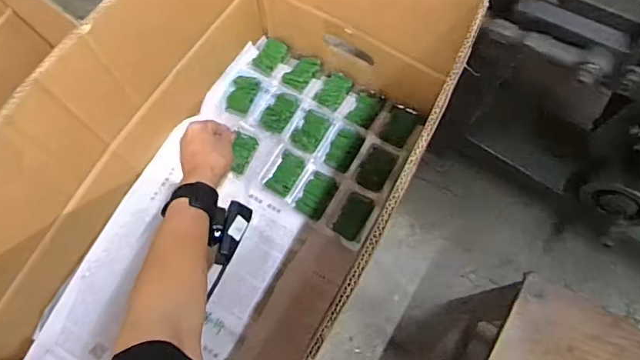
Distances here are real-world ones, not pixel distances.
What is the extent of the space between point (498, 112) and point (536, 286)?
0.745 m

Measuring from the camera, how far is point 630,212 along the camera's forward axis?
2.852 feet

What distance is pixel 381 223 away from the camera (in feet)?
1.254

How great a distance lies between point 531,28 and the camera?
0.660 m

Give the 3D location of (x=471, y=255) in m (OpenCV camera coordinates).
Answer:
(0.368, 0.184, 1.135)

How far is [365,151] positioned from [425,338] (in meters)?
0.574

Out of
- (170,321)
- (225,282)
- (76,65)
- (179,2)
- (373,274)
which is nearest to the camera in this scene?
(170,321)

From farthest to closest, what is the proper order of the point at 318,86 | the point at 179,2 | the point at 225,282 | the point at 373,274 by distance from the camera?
the point at 373,274
the point at 318,86
the point at 225,282
the point at 179,2

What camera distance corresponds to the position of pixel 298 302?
62.4 centimetres

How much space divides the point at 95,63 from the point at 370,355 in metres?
0.854

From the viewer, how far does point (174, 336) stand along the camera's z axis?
1.223 ft

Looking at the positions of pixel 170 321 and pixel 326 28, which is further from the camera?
pixel 326 28

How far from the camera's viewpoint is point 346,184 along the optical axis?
679mm

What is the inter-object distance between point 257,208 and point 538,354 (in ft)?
1.396

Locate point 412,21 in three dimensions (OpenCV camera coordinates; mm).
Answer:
(109, -186, 549)

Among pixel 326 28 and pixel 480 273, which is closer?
pixel 326 28

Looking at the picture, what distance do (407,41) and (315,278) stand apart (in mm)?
331

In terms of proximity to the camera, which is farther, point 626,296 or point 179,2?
point 626,296

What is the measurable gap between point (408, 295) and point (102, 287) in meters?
0.702

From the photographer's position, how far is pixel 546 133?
1225 mm

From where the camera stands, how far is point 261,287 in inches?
24.94

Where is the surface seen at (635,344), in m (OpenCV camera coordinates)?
(0.416, 0.217, 0.617)

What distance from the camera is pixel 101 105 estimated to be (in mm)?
529
